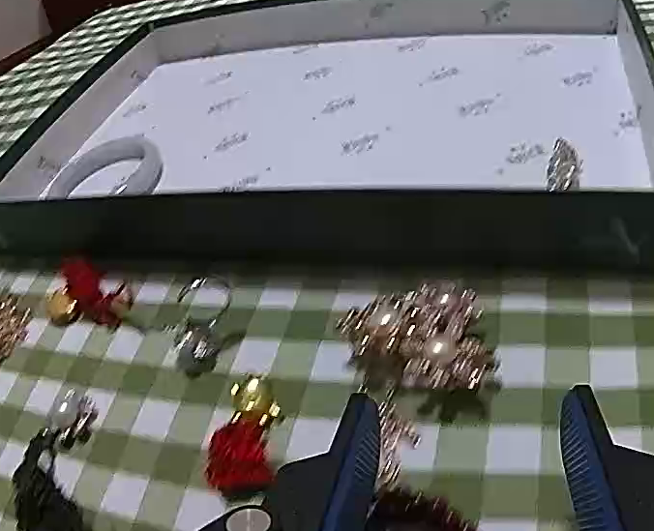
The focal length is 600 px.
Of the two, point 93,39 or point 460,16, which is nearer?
point 460,16

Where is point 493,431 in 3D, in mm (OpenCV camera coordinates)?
(46, 48, 159)

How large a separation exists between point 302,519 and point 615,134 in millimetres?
227

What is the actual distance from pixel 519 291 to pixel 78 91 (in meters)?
0.31

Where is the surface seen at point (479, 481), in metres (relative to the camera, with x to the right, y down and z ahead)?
(0.039, 0.059, 0.150)

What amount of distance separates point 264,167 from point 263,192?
83 millimetres

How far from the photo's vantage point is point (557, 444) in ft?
0.49

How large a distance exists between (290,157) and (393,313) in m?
0.13

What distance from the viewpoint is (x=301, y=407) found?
18.3 cm

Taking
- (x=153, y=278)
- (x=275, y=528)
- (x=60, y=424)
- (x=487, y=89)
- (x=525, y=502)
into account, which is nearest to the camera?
(x=275, y=528)

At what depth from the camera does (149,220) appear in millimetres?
233

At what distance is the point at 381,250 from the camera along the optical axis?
0.690ft

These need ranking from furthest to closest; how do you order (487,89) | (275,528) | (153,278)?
(487,89)
(153,278)
(275,528)

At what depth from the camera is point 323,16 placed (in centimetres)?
37.0

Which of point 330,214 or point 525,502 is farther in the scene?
point 330,214

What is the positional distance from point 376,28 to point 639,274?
0.25 m

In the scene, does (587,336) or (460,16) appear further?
(460,16)

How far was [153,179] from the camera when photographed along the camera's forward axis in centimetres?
29.5

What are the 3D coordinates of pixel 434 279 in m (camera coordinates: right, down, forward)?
(0.038, 0.005, 0.207)

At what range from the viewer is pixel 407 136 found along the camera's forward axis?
274 millimetres

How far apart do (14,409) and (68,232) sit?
84mm

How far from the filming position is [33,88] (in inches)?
19.29

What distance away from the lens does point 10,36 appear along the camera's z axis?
226.5 cm
